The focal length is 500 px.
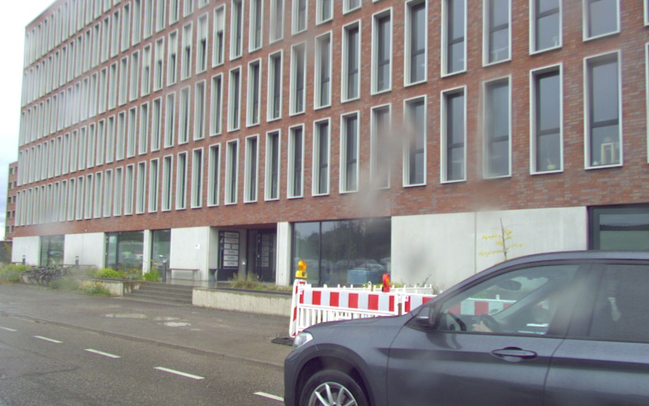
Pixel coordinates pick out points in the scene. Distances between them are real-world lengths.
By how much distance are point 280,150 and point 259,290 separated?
7163 millimetres

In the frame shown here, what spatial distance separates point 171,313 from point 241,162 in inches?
390

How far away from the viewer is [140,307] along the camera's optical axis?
15136 millimetres

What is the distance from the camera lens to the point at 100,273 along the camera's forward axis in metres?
24.5

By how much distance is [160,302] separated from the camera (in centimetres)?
1739

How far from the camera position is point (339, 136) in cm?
1908

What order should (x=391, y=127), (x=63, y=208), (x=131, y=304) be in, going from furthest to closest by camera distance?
(x=63, y=208)
(x=391, y=127)
(x=131, y=304)

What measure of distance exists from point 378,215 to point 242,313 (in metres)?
6.04

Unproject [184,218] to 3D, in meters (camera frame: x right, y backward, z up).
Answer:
(-7.23, -25.02, -0.77)

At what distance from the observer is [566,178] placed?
45.8ft

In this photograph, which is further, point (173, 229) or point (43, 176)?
point (43, 176)

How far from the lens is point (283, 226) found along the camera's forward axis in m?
20.4

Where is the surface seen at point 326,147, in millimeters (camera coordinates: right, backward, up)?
(59, -20533, 2194)

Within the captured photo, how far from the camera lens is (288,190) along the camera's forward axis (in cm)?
2034

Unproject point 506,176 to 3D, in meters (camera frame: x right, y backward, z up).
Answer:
(5.27, -14.92, 0.73)

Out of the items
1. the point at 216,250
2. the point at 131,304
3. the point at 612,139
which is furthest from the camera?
the point at 216,250

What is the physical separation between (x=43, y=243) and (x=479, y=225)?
34.8 m

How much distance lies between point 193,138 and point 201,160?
5.05ft

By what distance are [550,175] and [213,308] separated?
10.6m

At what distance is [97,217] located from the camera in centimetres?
3117

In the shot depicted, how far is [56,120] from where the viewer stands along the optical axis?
36813 millimetres

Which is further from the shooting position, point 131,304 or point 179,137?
point 179,137

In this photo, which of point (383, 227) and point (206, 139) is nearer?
point (206, 139)
